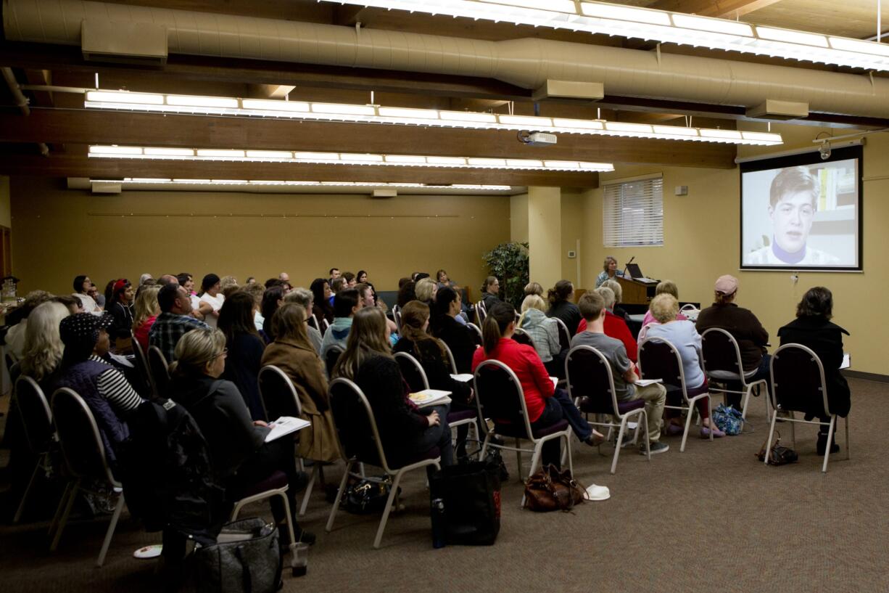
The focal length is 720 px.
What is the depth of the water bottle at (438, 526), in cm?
360.0
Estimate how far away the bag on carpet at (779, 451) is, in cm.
488.7
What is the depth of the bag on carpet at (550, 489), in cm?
410.2
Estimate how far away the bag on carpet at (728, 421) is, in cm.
575.4
